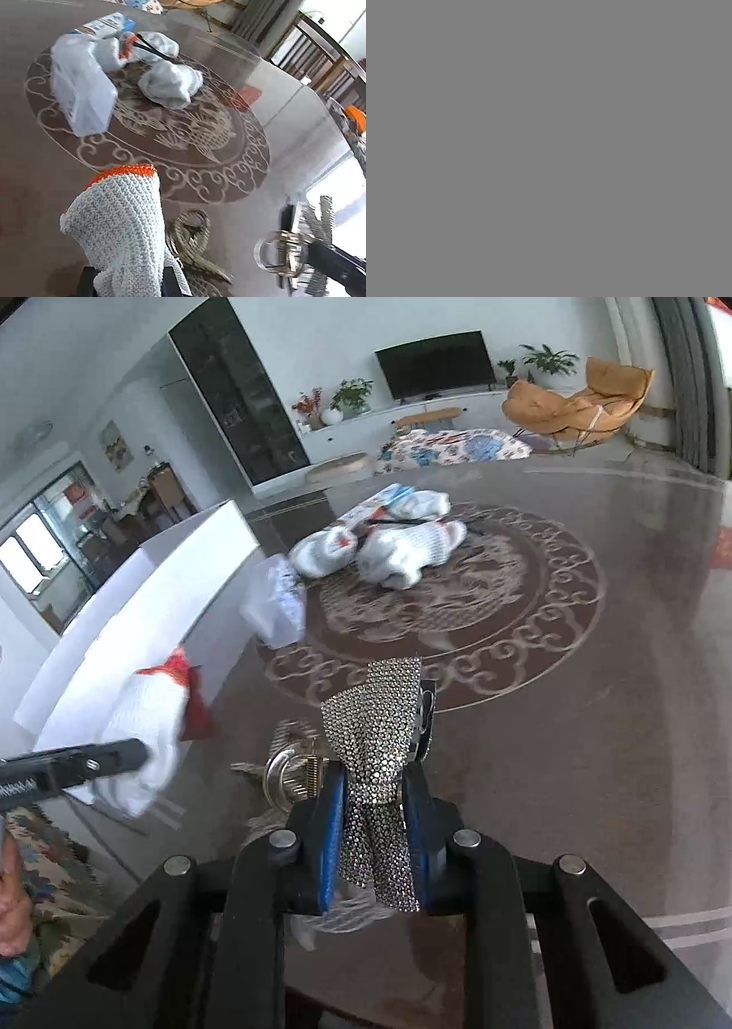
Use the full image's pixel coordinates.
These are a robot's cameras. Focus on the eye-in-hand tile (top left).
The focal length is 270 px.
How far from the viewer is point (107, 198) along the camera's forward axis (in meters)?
0.10

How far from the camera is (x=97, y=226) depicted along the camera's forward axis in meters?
0.10

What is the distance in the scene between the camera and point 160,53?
0.38 meters

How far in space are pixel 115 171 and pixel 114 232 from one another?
1.03 inches

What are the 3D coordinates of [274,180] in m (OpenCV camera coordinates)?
(0.134, 0.041, 0.374)

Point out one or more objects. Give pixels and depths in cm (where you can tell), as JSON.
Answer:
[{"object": "orange cuff", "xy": [131, 170]}, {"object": "blue-and-white packet", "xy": [105, 24], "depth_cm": 39.8}, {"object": "coiled rope", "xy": [192, 240]}, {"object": "plastic bag", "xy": [84, 88], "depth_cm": 22.9}]

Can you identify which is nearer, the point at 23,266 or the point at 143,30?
the point at 23,266

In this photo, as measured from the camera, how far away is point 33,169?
0.21 meters

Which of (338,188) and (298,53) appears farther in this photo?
(298,53)

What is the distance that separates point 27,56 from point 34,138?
0.514 feet

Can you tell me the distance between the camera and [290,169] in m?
0.42

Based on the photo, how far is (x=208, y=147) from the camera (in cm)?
34.2

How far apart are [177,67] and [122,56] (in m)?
0.07

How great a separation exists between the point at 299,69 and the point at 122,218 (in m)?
2.59

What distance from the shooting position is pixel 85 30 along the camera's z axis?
359mm

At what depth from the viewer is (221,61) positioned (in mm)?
575

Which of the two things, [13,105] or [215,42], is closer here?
[13,105]

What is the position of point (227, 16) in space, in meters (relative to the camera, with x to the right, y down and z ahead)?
(0.552, -1.486, 2.723)
